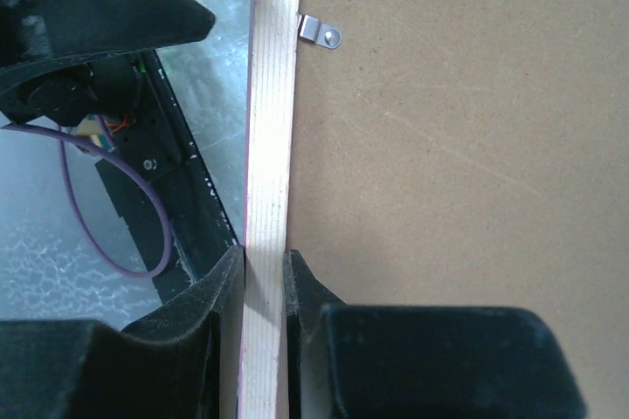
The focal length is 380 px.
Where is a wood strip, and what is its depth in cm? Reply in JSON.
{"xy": [270, 51], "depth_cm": 12.8}
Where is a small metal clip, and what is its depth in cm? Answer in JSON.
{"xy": [319, 32], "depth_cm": 17.0}
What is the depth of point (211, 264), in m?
0.38
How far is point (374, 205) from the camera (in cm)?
18.6
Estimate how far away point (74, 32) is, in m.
0.14
